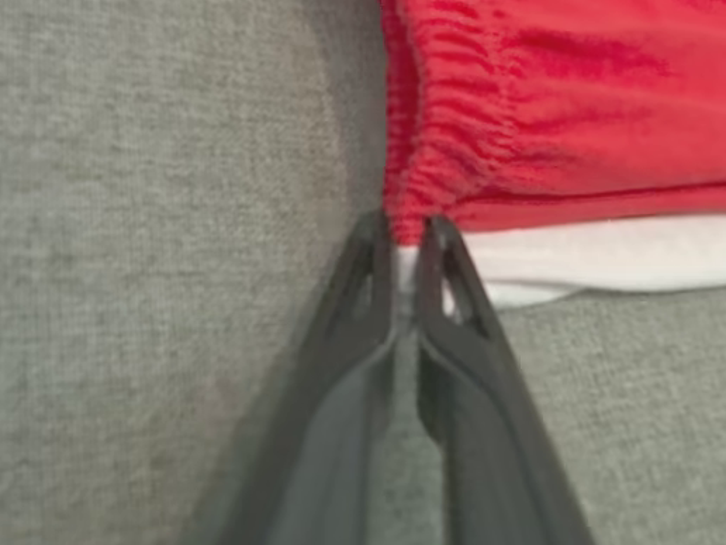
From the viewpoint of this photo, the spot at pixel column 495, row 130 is 11 cm away.
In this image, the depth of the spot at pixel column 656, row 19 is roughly 14 cm.
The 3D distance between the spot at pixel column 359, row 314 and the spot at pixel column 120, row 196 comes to 3 cm.
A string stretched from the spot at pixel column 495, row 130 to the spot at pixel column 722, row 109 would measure 6 cm.
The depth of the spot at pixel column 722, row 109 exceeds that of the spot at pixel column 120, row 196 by 5 cm.
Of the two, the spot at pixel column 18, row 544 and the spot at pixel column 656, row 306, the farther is the spot at pixel column 656, row 306.
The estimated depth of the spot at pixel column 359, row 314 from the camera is 8 cm.
